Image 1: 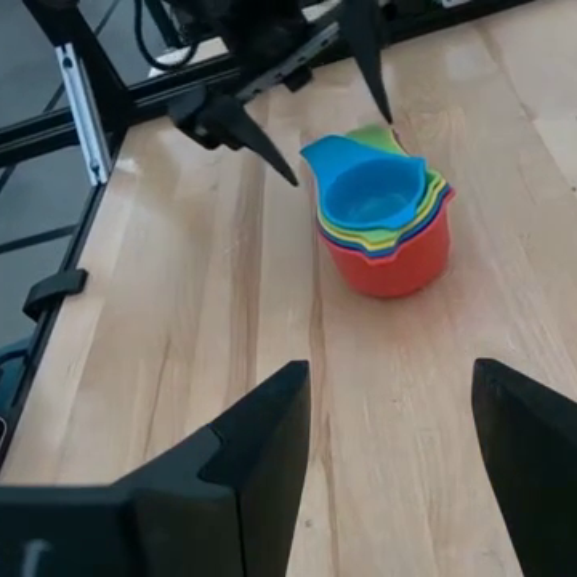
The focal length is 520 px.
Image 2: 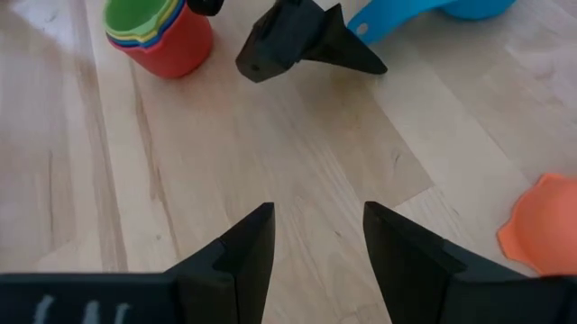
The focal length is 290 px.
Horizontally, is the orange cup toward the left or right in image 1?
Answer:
right
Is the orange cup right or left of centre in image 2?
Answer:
left
